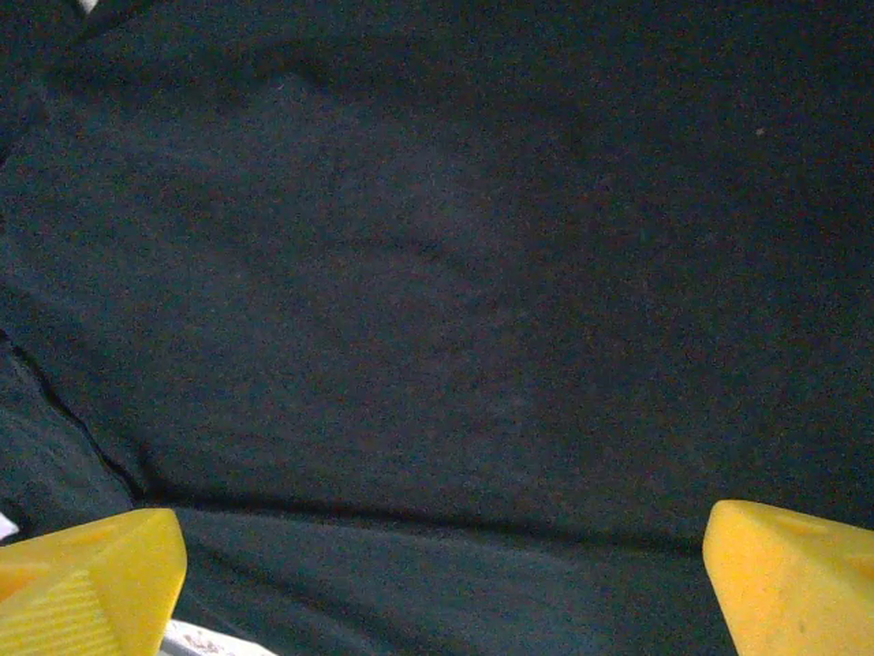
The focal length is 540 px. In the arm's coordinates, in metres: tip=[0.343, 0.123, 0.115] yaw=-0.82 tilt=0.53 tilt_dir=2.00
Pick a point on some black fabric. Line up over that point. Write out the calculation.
Black fabric: pixel (493, 269)
Going straight down, the gripper lands at: (588, 359)
Gap right in the picture: about -0.034 m
Gap up in the picture: about 0.029 m
Picture right, in the arm's axes = (cos(yaw), sin(yaw)) = (cos(-0.82), sin(-0.82)) = (0.682, -0.731)
Picture up, in the arm's axes = (-sin(yaw), cos(yaw)) = (0.731, 0.682)
Move = gap right * picture right + gap up * picture up = -0.034 * (0.682, -0.731) + 0.029 * (0.731, 0.682) = (-0.002, 0.045) m
New position = tip + move = (0.343, 0.123) + (-0.002, 0.045) = (0.341, 0.168) m
Distance to move = sqrt((-0.002)^2 + 0.045^2) = 0.045 m
Lined up to begin with (within 0.02 m)? 0.045 >= 0.02, so no
